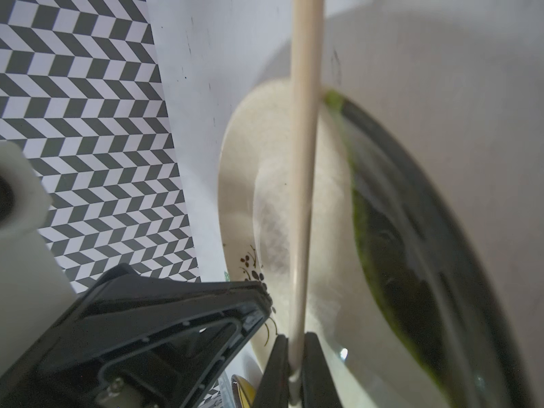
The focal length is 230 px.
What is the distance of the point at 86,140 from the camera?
36.8cm

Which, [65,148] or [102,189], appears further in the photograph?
[102,189]

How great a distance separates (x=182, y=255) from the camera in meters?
0.487

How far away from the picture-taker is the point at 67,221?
37.9 cm

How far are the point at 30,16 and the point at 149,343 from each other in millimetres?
430

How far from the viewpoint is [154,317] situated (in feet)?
0.310

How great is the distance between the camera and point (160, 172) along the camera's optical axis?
0.427 m

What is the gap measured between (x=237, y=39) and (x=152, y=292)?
12.4 cm

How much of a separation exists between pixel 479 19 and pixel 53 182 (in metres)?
0.481

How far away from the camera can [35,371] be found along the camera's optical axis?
0.084 meters

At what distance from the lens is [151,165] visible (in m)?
0.416

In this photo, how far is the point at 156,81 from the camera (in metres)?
0.392

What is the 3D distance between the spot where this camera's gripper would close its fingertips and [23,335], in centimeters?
10.8

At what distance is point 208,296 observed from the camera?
0.100 meters

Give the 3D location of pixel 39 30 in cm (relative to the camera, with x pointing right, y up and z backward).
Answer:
(-29.5, 20.5, -32.2)

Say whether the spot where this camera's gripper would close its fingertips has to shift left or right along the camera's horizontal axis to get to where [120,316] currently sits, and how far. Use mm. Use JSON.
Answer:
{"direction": "left", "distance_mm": 69}

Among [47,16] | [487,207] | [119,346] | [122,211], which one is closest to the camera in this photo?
[487,207]

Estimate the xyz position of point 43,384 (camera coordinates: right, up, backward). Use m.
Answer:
(-0.081, -0.060, -0.084)

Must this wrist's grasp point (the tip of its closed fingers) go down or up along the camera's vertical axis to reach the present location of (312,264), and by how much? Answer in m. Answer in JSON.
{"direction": "up", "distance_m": 0.029}

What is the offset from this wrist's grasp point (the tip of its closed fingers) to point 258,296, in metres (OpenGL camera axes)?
(-0.013, 0.014, -0.012)

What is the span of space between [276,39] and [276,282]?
0.108m

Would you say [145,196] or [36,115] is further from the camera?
[145,196]

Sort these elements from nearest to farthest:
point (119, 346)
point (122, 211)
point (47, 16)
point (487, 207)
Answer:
1. point (487, 207)
2. point (119, 346)
3. point (47, 16)
4. point (122, 211)

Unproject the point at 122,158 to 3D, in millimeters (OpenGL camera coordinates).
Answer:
(-244, 69, -395)

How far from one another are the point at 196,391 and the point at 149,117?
399 mm

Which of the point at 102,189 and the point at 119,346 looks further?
the point at 102,189

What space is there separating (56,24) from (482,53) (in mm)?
470
